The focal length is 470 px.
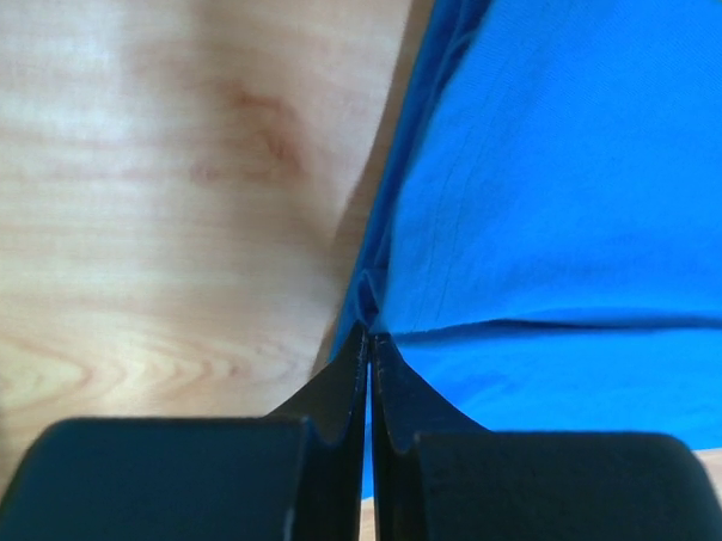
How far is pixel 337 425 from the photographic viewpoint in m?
0.073

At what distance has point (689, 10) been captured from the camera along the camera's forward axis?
11.4 cm

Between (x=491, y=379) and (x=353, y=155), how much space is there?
4.63 inches

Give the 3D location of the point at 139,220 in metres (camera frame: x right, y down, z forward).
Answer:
(-0.057, -0.013, 0.120)

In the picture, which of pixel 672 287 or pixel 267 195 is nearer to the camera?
pixel 267 195

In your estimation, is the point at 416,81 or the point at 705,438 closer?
the point at 416,81

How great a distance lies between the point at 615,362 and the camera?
20.7 cm

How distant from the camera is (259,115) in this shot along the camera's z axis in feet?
0.364

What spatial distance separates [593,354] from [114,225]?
18.7 centimetres

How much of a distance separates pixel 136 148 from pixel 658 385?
0.253 m

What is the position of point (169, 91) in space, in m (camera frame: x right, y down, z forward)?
(-0.042, -0.040, 0.103)

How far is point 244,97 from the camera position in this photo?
0.353ft

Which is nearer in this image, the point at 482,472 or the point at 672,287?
the point at 482,472

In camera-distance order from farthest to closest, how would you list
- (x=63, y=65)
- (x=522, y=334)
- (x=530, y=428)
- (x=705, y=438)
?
1. (x=705, y=438)
2. (x=530, y=428)
3. (x=522, y=334)
4. (x=63, y=65)

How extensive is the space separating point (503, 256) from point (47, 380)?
5.87 inches

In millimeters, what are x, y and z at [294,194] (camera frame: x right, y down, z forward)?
(-18, -21, 126)

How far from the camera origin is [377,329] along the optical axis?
140 mm

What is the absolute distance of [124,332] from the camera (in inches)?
5.55

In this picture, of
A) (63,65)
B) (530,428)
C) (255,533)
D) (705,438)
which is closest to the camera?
(255,533)

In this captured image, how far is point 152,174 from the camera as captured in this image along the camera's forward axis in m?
0.114

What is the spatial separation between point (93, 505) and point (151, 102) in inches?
3.75

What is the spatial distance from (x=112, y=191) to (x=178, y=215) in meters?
0.016

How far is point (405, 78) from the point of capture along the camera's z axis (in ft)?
0.372
